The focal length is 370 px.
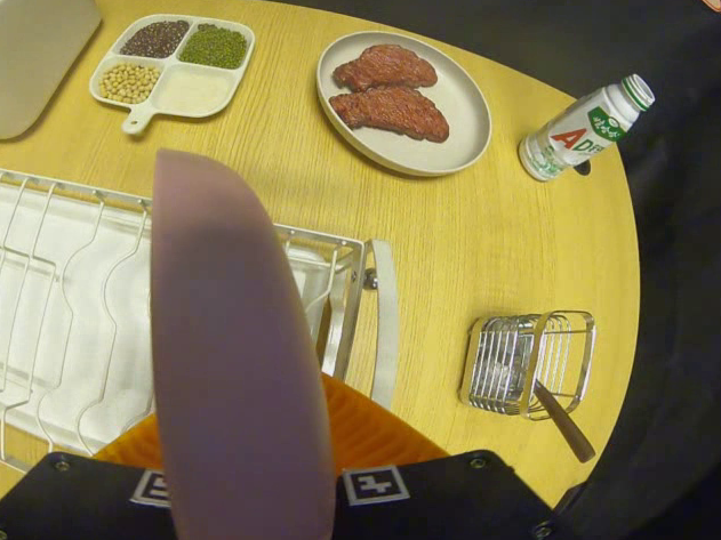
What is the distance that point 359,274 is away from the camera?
250mm

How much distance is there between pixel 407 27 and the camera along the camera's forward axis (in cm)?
43.3

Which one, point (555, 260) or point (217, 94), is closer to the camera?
point (217, 94)

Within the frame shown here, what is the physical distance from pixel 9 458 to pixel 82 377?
151 mm

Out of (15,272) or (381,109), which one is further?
(381,109)

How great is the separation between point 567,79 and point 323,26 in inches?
16.91

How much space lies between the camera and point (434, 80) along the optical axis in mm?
382

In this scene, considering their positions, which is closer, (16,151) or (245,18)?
(16,151)

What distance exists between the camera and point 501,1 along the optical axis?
1.173ft

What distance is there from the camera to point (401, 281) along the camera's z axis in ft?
1.109

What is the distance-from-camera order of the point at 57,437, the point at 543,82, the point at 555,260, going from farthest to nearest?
the point at 543,82, the point at 555,260, the point at 57,437

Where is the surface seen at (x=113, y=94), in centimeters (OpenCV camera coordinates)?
(-24.1, -20.3, 27.6)

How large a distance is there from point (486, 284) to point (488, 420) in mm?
157

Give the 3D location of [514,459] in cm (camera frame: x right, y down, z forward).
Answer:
(18.3, 23.9, 33.6)

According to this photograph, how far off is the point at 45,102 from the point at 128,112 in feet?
0.331

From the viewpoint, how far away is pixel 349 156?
34.7cm

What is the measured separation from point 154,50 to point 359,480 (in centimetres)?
45.4

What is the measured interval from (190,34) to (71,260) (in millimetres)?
315

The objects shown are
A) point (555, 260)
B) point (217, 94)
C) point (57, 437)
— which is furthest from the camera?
point (555, 260)

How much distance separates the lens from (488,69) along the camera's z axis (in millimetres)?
465

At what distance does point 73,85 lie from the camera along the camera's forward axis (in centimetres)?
26.8

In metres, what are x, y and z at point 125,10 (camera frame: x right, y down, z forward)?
(-0.289, -0.393, 0.302)

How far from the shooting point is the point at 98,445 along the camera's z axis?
0.726 feet
